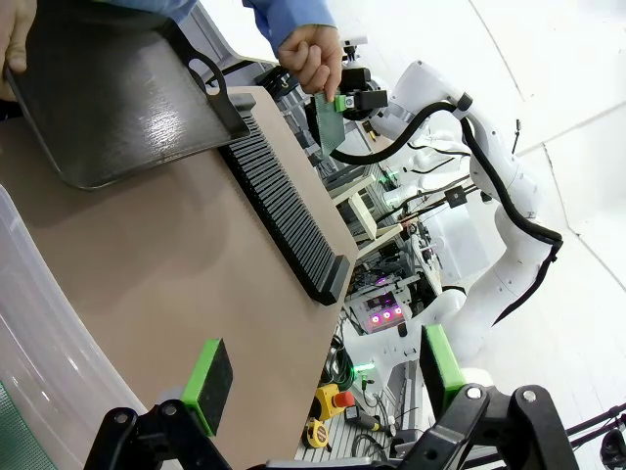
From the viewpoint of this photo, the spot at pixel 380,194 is 8.0 feet away.
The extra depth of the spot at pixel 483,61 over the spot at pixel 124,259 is 9.6 feet.
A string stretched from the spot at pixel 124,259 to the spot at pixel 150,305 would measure 0.2 feet.
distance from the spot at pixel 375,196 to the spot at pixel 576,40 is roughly 10.8 feet
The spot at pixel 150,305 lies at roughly 1.3 feet from the camera.
